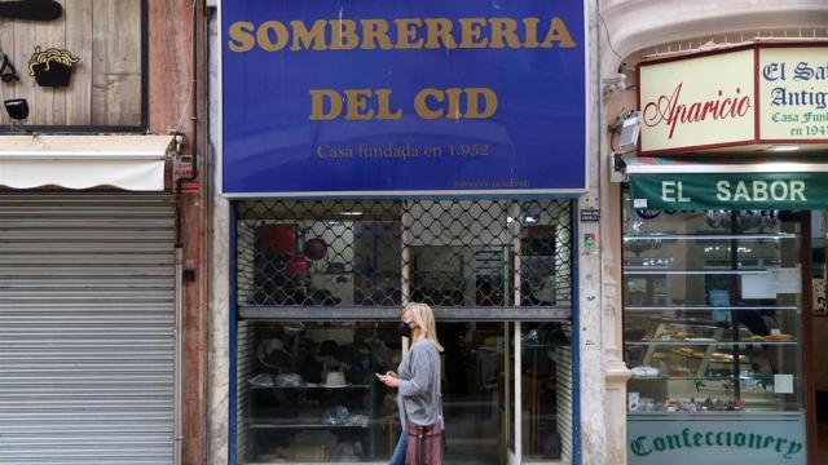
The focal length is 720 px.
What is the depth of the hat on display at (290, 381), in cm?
683.6
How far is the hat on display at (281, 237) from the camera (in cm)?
675.0
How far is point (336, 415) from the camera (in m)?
6.840
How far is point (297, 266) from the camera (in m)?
6.727
